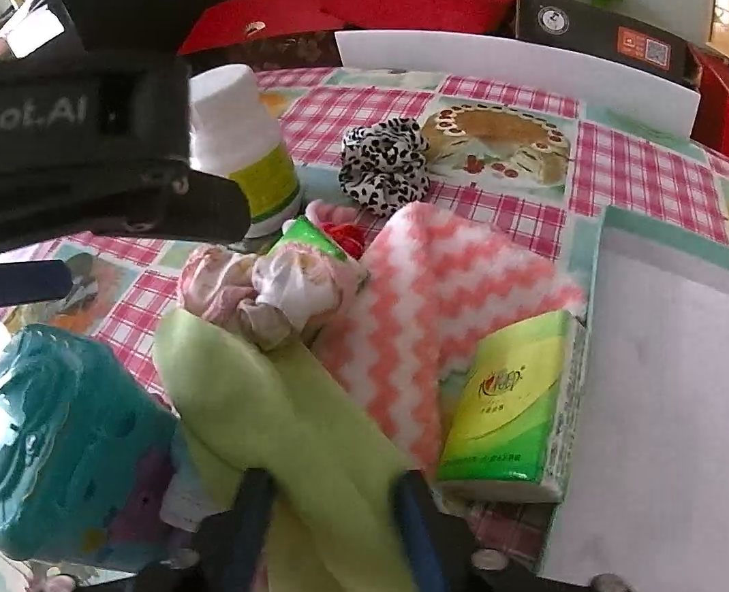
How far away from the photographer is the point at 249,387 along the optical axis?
12.0cm

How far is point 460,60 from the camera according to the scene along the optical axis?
39.1cm

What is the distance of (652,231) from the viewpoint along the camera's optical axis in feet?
0.596

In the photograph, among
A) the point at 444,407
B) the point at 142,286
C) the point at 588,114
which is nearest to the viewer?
the point at 444,407

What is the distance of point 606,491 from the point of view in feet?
0.426

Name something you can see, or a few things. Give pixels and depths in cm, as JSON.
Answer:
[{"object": "tissue pack", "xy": [514, 408], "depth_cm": 12.3}, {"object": "teal toy case", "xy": [64, 435], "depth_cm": 9.3}, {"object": "limp green cloth", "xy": [296, 435], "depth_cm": 11.1}]

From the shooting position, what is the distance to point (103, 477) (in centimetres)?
10.0

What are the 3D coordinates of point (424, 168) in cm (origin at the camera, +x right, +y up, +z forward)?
(3.6, 7.8, 24.5)

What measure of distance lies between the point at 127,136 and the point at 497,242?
0.161m

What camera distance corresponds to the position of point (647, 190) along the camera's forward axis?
236 millimetres

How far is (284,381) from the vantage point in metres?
0.124

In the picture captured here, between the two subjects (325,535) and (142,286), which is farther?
(142,286)

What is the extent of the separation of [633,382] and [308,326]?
142mm

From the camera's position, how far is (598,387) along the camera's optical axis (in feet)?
0.515

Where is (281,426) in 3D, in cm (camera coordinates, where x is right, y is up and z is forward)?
(-2.3, -3.7, 11.3)

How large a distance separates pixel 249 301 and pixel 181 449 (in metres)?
0.056

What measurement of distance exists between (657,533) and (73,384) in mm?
214

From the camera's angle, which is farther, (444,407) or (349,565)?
(444,407)
